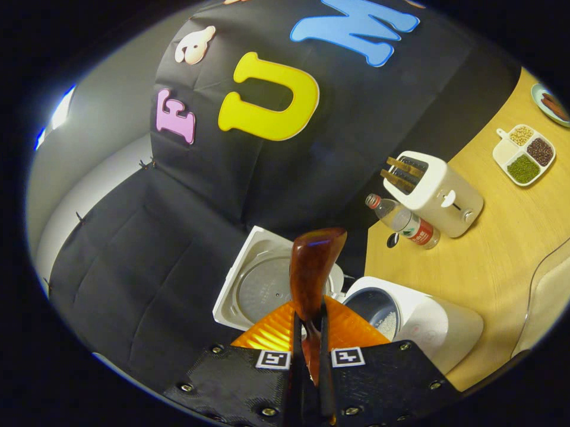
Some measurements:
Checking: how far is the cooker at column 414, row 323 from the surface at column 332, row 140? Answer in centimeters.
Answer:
53.9 centimetres.
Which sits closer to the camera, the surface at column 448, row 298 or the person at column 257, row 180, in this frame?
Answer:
Person not found.
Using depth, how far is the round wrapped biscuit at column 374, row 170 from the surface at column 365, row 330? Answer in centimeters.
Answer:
No round wrapped biscuit in view.
